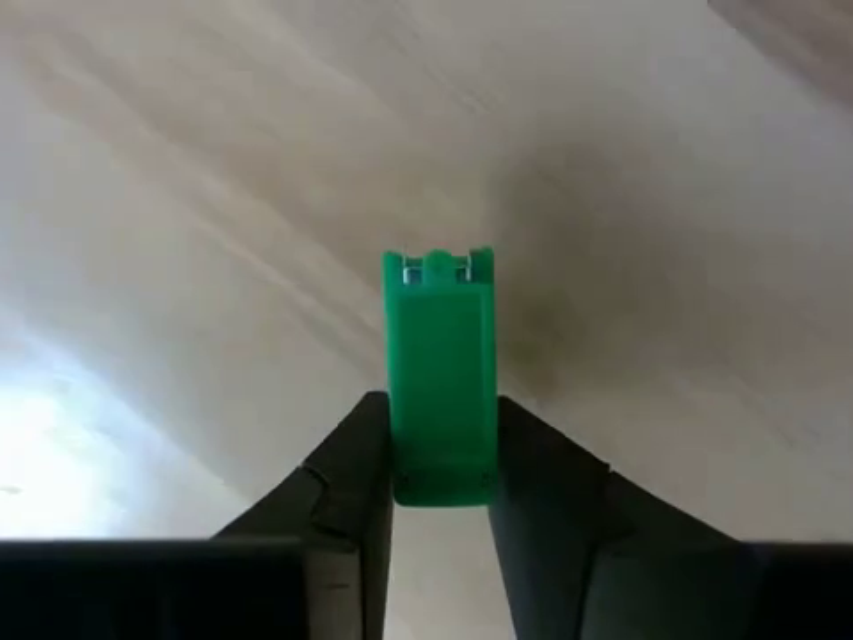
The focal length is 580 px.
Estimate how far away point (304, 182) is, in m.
0.110
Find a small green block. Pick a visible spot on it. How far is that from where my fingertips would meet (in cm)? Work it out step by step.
Where the fingertips would meet: pixel (452, 425), depth ≈ 11.0 cm
Small green block: pixel (441, 376), depth ≈ 8.5 cm
Ahead = object depth - fingertip depth = 8.5 - 11.0 = -2.5 cm
Right of the fingertips ≈ -0.4 cm
Down from the fingertips ≈ -1.2 cm
Total distance = √(ahead² + right² + down²) = √((-2.5)² + (-0.4)² + (-1.2)²) = 2.8 cm
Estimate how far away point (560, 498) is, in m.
0.067
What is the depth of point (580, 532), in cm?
6.1
